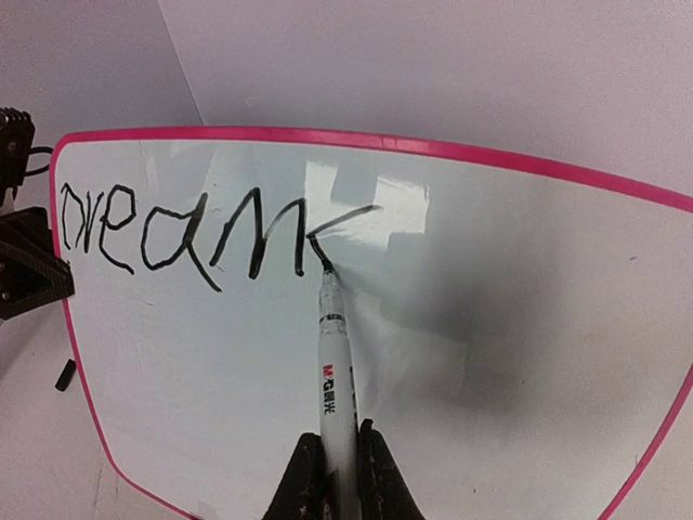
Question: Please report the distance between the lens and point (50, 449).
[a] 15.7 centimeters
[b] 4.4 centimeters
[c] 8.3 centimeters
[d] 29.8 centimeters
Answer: [d] 29.8 centimeters

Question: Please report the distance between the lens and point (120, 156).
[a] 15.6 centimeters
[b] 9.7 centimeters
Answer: [a] 15.6 centimeters

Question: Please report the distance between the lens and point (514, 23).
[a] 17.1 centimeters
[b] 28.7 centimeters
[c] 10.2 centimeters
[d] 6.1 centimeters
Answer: [b] 28.7 centimeters

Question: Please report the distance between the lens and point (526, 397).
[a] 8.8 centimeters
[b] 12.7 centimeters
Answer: [b] 12.7 centimeters

